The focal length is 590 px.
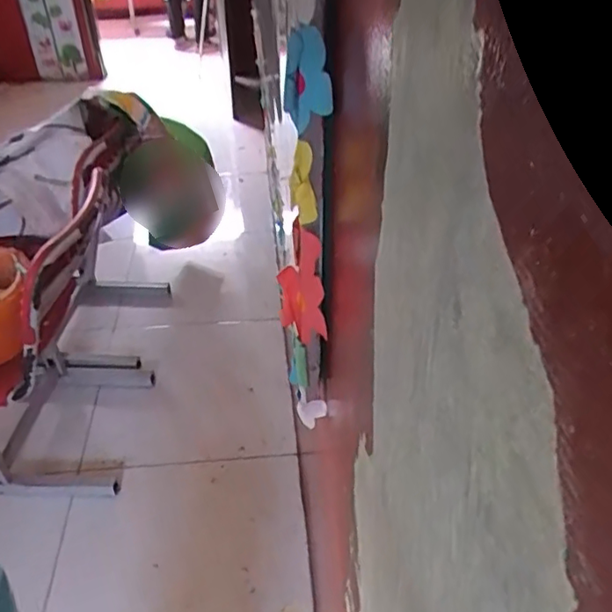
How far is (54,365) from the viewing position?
5.963 ft

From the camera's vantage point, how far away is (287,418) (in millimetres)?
1781

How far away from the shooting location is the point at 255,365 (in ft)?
6.327

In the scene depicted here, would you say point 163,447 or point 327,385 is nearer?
point 327,385

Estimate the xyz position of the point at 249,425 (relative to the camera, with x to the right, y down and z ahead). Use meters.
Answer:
(-0.174, 0.366, 1.809)

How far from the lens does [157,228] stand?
79.51 inches

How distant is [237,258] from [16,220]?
58.48 inches

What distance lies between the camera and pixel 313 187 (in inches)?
23.22

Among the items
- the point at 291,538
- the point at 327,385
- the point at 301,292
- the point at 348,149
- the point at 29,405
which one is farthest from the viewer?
the point at 29,405

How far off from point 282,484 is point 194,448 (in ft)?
1.176

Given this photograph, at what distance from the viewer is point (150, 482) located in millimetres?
1589

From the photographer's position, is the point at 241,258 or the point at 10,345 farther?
the point at 241,258

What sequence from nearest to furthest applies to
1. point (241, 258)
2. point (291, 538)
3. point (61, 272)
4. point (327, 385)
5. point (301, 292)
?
point (301, 292) < point (327, 385) < point (61, 272) < point (291, 538) < point (241, 258)

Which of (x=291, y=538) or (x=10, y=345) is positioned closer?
(x=10, y=345)

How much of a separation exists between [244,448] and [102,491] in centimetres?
39.3

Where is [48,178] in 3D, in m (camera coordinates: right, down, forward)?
(-0.679, -0.335, 1.556)

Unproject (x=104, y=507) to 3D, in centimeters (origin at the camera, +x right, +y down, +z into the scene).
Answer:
(-52.1, 52.1, 152.1)

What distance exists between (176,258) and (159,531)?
1.389 metres

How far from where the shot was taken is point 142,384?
1.858 metres

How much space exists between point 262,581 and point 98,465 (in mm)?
557

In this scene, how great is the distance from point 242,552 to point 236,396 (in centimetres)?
56.4

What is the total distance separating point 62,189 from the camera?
1.601m

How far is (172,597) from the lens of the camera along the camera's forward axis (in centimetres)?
133.7
